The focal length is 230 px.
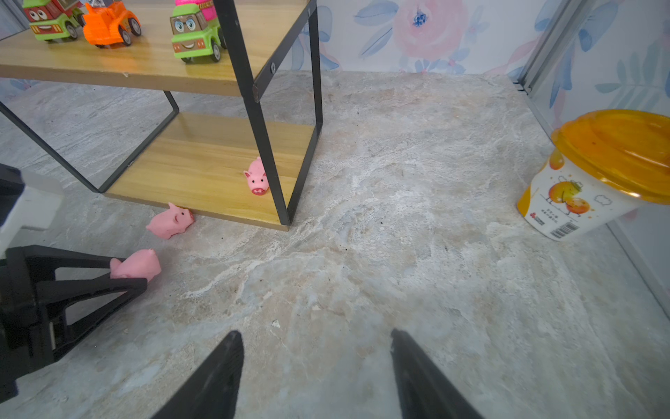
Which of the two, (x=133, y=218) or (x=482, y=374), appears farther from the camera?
(x=133, y=218)

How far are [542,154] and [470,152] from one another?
10.4cm

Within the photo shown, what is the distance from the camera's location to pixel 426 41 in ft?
1.663

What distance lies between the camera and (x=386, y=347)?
0.723 ft

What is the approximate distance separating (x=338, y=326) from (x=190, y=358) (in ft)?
0.469

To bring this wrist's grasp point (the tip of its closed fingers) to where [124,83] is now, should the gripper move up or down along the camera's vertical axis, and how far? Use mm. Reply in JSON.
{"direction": "up", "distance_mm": 144}

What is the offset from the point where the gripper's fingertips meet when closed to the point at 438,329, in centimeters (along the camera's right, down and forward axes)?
(11.9, 5.9, 13.3)

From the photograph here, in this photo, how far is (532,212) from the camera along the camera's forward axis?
0.912ft

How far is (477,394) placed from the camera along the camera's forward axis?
0.648ft

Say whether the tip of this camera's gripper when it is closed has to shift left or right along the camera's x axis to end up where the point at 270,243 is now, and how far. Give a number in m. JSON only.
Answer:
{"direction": "left", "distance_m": 0.057}

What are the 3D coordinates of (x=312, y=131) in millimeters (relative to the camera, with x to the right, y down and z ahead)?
(-8, -124, 400)

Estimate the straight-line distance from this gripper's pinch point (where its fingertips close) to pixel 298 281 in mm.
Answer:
170

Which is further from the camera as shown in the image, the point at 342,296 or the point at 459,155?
the point at 459,155

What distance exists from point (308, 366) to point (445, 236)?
20.6 centimetres

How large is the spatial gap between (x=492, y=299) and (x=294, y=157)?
0.295 metres

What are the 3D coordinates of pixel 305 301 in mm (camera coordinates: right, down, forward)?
(-12, 92, 248)

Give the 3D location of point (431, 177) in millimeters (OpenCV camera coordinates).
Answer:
(166, -43, 341)

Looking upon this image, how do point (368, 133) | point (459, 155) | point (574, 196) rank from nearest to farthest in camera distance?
point (574, 196), point (459, 155), point (368, 133)

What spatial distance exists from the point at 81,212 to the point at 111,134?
0.179m

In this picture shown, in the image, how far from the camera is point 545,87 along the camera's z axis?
49.1cm

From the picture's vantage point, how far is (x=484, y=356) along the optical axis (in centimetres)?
21.3

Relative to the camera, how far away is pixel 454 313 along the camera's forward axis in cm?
23.5

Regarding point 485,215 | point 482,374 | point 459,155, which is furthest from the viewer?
point 459,155

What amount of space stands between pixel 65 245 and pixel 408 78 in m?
0.644

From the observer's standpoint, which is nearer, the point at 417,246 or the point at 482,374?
the point at 482,374

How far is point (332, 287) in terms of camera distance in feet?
0.840

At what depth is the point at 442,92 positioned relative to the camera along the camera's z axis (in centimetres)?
47.1
